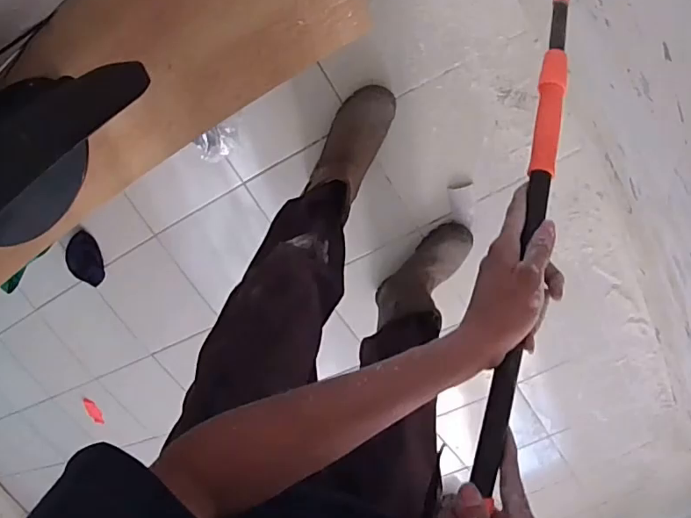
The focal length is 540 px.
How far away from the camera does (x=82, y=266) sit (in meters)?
1.431

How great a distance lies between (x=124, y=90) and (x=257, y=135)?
1.794ft

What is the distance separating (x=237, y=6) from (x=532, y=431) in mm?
1475

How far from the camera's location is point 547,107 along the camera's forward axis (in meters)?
0.495

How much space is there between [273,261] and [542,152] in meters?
0.395

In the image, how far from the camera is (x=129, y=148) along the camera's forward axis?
0.807m

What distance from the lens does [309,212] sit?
2.931 ft

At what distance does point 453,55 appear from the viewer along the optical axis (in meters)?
1.047

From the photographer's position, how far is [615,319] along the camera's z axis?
136.7 centimetres

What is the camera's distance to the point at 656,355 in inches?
55.79

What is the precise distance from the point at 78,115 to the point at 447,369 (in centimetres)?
47.8

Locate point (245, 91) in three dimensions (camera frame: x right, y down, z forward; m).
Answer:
(-0.149, -0.236, 0.748)

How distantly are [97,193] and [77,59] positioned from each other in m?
0.241

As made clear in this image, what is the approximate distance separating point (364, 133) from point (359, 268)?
36.2cm

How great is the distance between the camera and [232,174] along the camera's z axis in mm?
1219

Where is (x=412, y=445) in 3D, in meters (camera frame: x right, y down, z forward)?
(0.082, 0.251, 0.691)

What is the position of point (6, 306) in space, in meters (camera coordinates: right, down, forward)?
(-1.134, 0.202, 1.547)

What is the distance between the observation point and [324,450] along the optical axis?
0.406 meters
